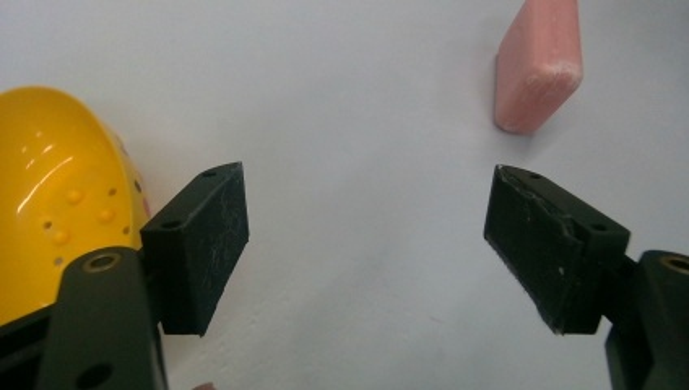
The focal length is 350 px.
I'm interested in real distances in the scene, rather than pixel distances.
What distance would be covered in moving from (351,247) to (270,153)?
0.08 m

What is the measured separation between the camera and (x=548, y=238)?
0.264 feet

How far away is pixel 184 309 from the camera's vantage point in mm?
77

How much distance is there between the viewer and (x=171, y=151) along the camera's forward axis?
0.707ft

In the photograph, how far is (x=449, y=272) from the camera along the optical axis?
191mm

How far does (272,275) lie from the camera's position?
186 millimetres

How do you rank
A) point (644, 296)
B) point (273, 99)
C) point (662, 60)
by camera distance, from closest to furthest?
point (644, 296) < point (273, 99) < point (662, 60)

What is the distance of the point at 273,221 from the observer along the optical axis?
199 millimetres

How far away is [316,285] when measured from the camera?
0.18 metres

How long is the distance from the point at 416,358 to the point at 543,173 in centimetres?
13.7

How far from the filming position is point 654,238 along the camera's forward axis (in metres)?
0.20

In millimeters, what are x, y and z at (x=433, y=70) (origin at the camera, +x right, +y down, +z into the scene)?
(63, -89, 251)

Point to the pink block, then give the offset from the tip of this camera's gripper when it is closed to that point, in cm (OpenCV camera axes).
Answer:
[538, 67], offset (9.9, -6.4, 8.0)

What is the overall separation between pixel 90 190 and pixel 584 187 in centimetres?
28.0

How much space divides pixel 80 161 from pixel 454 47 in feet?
0.82

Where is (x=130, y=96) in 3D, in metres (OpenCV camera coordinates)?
(-0.142, -0.065, 0.232)

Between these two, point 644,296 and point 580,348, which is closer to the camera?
point 644,296

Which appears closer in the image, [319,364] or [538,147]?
[319,364]
